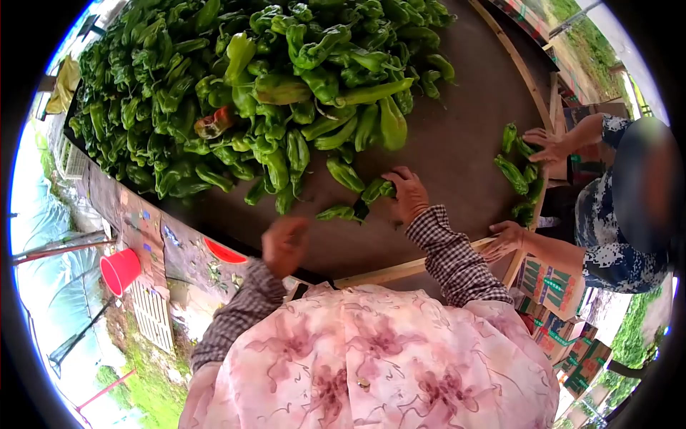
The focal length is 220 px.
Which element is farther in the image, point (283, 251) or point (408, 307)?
point (283, 251)

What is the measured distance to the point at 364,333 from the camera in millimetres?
205

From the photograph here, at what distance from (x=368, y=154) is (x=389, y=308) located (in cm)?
33.1

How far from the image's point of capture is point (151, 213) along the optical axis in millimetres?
1008

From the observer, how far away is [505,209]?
0.553m

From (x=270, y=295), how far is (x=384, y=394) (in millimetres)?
245

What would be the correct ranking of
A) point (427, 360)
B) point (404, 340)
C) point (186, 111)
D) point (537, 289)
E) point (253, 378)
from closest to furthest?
1. point (253, 378)
2. point (427, 360)
3. point (404, 340)
4. point (186, 111)
5. point (537, 289)

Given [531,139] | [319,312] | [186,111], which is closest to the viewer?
[319,312]

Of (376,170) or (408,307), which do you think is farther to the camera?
(376,170)

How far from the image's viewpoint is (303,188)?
0.478 m

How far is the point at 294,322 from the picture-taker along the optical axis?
0.234 m

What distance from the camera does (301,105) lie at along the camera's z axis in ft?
1.129

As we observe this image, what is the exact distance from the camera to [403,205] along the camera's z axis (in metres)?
0.409

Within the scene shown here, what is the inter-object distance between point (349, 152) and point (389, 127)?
0.336 feet

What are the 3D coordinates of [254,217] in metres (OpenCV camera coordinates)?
(-0.207, -0.012, 0.466)

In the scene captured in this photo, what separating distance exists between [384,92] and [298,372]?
1.346 ft

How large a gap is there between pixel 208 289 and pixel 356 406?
4.863ft

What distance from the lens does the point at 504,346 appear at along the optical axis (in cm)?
16.2

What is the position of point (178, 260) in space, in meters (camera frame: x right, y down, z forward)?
(-1.148, 0.258, 1.162)

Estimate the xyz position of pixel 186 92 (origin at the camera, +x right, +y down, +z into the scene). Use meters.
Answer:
(-0.345, -0.279, 0.317)

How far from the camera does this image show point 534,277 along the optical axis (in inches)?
43.33

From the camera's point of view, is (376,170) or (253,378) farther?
(376,170)

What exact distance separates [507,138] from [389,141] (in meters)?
0.369
